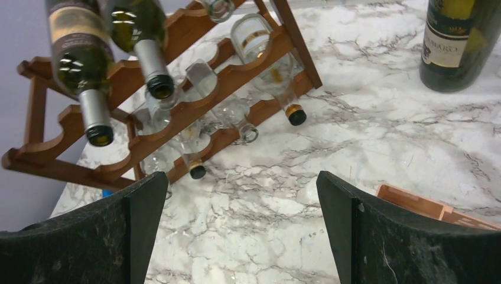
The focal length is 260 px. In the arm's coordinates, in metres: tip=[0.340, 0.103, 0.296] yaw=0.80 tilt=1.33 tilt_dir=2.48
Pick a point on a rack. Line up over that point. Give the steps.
Rack: at (32, 159)
Spot straight below the gripper: (333, 228)
Error right in the picture ≈ -0.359 m
Error up in the picture ≈ 0.089 m
Picture right, in the arm's axes = (cos(yaw), sin(yaw)) = (cos(0.80), sin(0.80)) = (0.697, 0.717)
Picture up, in the arm's axes = (-sin(yaw), cos(yaw)) = (-0.717, 0.697)
Move = error right × picture right + error up × picture up = -0.359 × (0.697, 0.717) + 0.089 × (-0.717, 0.697) = (-0.314, -0.195) m
New position = tip + move = (0.340, 0.103) + (-0.314, -0.195) = (0.026, -0.092) m
Distance to move = √((-0.314)² + (-0.195)²) = 0.370 m
Lined up to begin with (within 0.02 m)? 0.370 ≥ 0.02, so no
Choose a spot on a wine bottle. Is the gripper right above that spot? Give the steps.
Wine bottle: at (134, 18)
Spot straight below the gripper: (333, 228)
Error right in the picture ≈ -0.141 m
Error up in the picture ≈ 0.208 m
Picture right, in the arm's axes = (cos(yaw), sin(yaw)) = (cos(0.80), sin(0.80)) = (0.697, 0.717)
Picture up, in the arm's axes = (-sin(yaw), cos(yaw)) = (-0.717, 0.697)
Move = error right × picture right + error up × picture up = -0.141 × (0.697, 0.717) + 0.208 × (-0.717, 0.697) = (-0.247, 0.044) m
New position = tip + move = (0.340, 0.103) + (-0.247, 0.044) = (0.093, 0.147) m
Distance to move = √((-0.247)² + 0.044²) = 0.251 m
Lined up (within 0.02 m)? 0.251 ≥ 0.02, so no
